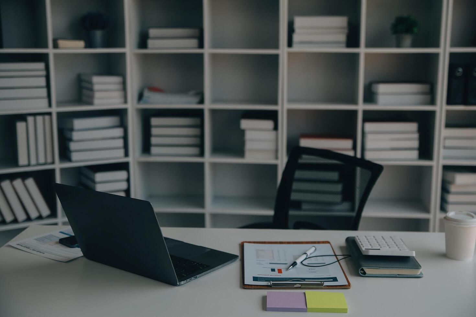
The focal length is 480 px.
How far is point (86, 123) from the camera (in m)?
2.893
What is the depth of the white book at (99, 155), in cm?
290.4
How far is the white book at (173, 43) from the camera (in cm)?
295.9
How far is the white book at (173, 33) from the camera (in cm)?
296.1
